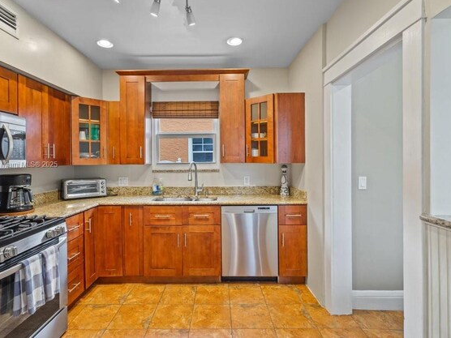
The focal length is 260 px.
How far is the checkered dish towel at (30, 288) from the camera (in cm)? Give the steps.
Edges: (30, 257), (30, 314)
Actual size ~ 36.6 cm
Size in pixels = 314 - 257 = 57 px
Depth = focal length * actual size / size in pixels = 260 * 36.6 / 57 = 166.9 cm
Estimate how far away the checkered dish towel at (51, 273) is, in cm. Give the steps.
Edges: (49, 246), (53, 299)
Actual size ~ 37.2 cm
Size in pixels = sqrt((53 - 49)**2 + (299 - 246)**2) = 53 px
Depth = focal length * actual size / size in pixels = 260 * 37.2 / 53 = 182.5 cm
